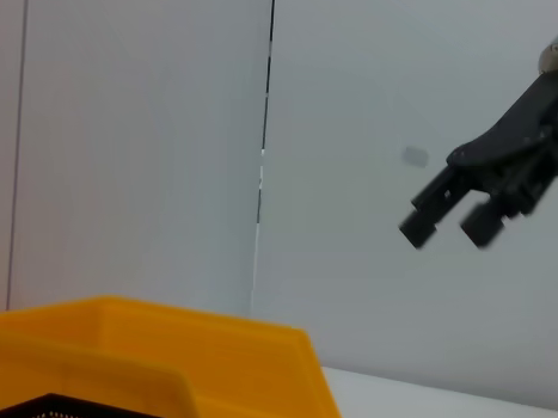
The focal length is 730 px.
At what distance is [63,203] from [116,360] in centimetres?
25.2

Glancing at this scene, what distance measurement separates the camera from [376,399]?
770 mm

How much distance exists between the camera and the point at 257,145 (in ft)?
3.03

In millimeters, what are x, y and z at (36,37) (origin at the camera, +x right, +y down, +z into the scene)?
(-192, -136, 579)

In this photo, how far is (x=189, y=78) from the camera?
0.77 meters

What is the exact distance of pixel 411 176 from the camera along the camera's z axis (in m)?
0.86

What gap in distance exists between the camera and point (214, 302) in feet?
2.82

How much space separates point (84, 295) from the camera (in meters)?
0.65

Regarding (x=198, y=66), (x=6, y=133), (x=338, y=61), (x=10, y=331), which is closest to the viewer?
(x=10, y=331)

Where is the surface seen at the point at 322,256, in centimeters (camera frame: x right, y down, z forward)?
(5.3, 5.9, 90.1)

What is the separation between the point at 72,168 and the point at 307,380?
11.06 inches

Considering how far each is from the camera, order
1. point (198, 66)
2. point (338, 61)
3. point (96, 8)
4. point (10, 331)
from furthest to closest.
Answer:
point (338, 61) → point (198, 66) → point (96, 8) → point (10, 331)

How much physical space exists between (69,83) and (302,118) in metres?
0.36

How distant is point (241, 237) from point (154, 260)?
0.18 m

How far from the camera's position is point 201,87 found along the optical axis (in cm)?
79.4

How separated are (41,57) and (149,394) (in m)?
0.32

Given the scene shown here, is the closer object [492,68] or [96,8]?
[96,8]

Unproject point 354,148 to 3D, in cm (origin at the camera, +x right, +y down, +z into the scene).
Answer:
(9.2, -7.4, 88.4)

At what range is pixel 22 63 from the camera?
569 mm

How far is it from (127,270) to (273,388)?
256 millimetres

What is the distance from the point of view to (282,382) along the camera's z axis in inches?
19.67

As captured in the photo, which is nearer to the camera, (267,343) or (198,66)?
(267,343)

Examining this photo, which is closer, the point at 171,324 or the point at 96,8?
the point at 171,324
